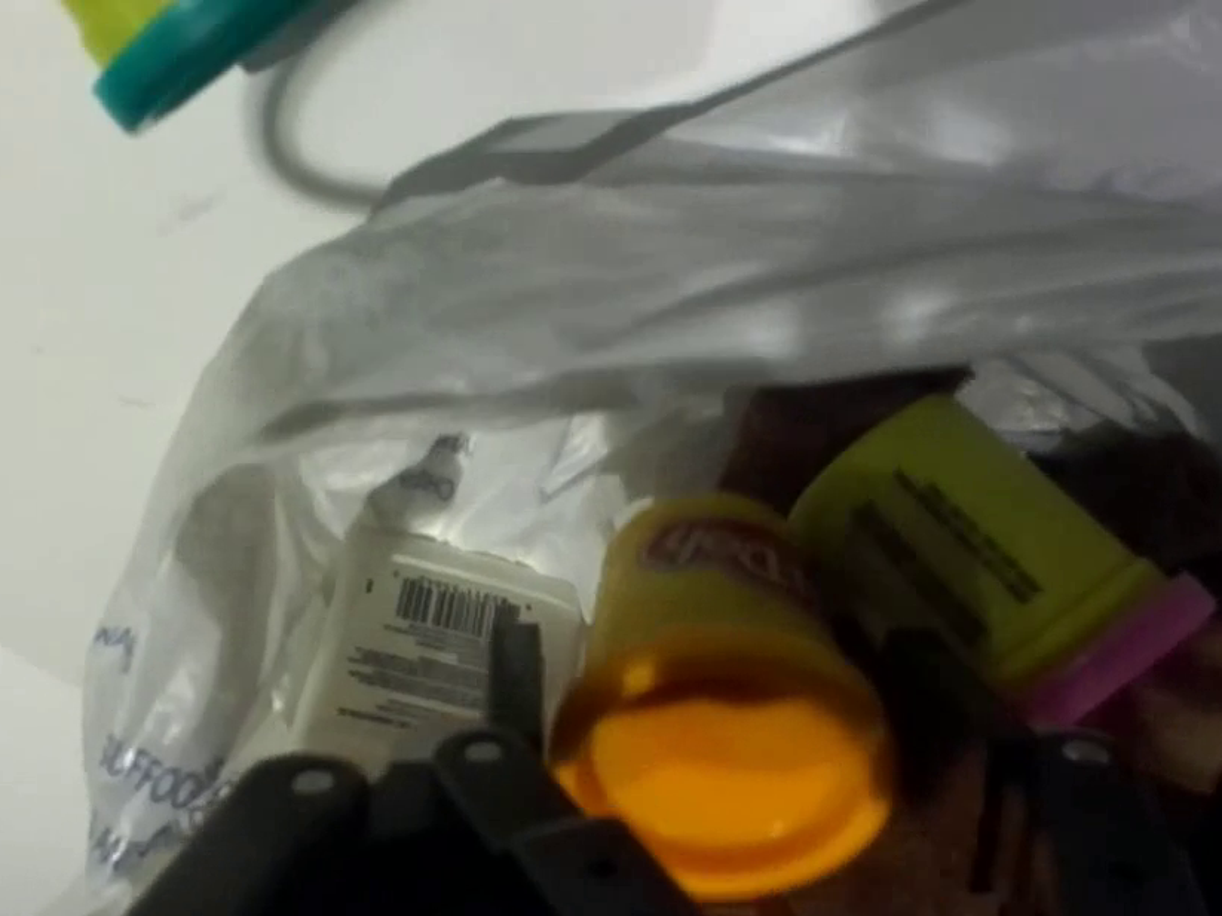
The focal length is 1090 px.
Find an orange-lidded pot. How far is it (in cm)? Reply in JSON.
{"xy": [720, 729], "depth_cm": 14.9}
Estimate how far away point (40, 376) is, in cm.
23.2
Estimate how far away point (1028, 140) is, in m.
0.158
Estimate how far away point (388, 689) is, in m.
0.216
